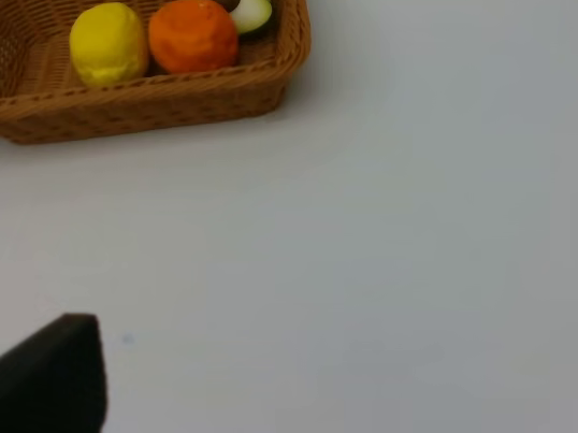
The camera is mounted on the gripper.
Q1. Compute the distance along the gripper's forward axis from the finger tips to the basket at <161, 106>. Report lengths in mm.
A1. 397 mm

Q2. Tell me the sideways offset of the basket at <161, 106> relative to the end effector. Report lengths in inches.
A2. left: 5.7 in

